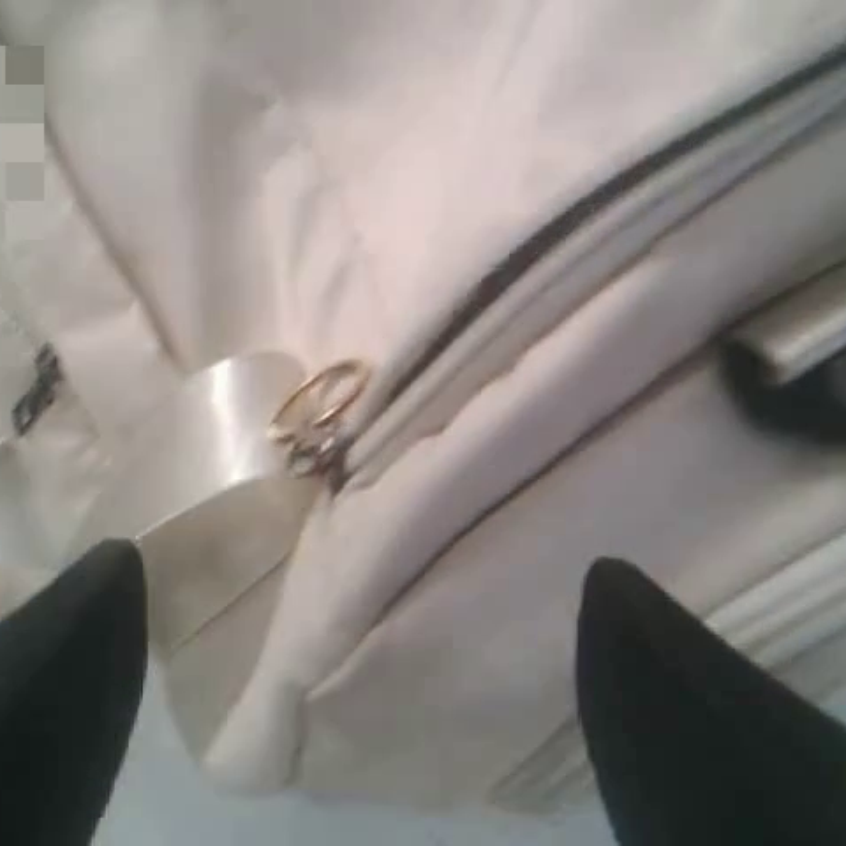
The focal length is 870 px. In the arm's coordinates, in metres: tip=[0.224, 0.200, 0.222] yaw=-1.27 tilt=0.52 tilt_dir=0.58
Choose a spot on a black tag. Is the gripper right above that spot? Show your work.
Black tag: pixel (41, 395)
Going straight down, the gripper lands at: (398, 585)
Gap right in the picture ≈ -0.140 m
Gap up in the picture ≈ 0.053 m
Picture right, in the arm's axes = (cos(yaw), sin(yaw)) = (cos(-1.27), sin(-1.27)) = (0.296, -0.955)
Picture up, in the arm's axes = (-sin(yaw), cos(yaw)) = (0.955, 0.296)
Move = gap right * picture right + gap up * picture up = -0.140 * (0.296, -0.955) + 0.053 * (0.955, 0.296) = (0.009, 0.149) m
Goal = tip + move = (0.224, 0.200) + (0.009, 0.149) = (0.233, 0.349) m
Distance to move = sqrt(0.009^2 + 0.149^2) = 0.149 m
Lined up (within 0.02 m)? 0.149 >= 0.02, so no
